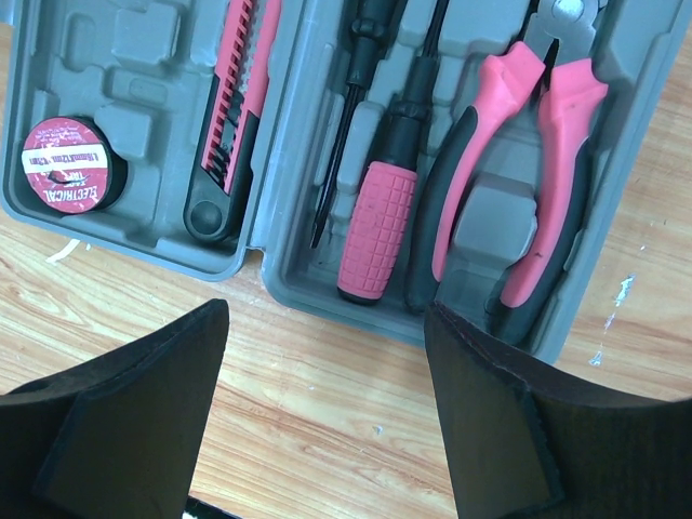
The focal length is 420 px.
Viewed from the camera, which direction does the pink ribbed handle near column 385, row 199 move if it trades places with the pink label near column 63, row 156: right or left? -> Left
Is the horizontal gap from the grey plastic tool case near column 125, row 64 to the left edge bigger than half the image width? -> No
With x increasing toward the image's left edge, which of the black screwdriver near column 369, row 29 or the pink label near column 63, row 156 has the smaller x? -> The black screwdriver
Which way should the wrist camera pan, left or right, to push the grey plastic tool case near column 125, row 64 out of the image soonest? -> Right
